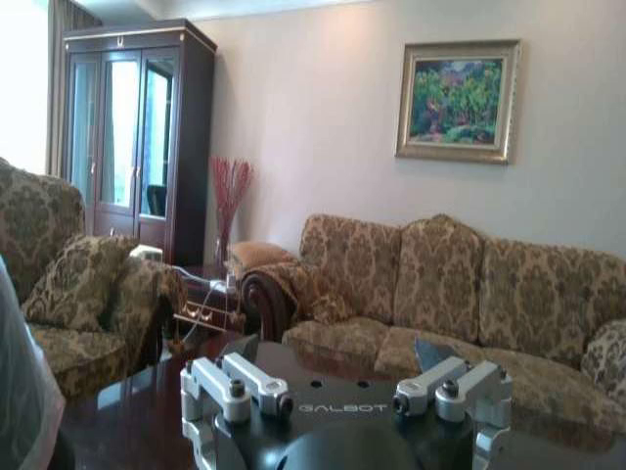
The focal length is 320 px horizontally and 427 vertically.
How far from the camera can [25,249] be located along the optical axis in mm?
1545

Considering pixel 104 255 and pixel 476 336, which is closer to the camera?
pixel 104 255

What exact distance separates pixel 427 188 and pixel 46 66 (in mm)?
3834

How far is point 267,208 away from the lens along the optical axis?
2952 millimetres

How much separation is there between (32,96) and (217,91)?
6.193 ft

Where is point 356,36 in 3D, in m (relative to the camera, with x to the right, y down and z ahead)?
(0.331, -1.273, 2.648)

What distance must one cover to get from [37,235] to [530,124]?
9.973 ft

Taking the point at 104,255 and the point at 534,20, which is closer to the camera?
the point at 104,255

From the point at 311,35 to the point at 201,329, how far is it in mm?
2045

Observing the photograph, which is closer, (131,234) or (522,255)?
(522,255)

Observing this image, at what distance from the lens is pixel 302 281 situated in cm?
201.7

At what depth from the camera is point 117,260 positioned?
5.131 feet

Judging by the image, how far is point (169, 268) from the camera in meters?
1.639

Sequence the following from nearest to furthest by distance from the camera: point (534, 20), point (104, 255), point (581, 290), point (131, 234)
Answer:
point (104, 255) → point (581, 290) → point (534, 20) → point (131, 234)

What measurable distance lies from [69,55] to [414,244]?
3.720 meters

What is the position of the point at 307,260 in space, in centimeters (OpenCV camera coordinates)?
(-7.0, 11.6, 244.7)

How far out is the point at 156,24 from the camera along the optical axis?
277.8 cm

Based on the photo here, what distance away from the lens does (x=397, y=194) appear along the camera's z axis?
2.546 meters

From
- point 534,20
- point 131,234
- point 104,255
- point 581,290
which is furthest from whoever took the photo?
point 131,234

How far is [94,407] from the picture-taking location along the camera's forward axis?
0.829 metres

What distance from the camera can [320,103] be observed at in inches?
108.94

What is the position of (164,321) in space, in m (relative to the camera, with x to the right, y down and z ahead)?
(-0.773, 0.309, 1.614)

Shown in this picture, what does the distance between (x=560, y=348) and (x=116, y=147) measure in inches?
148.42
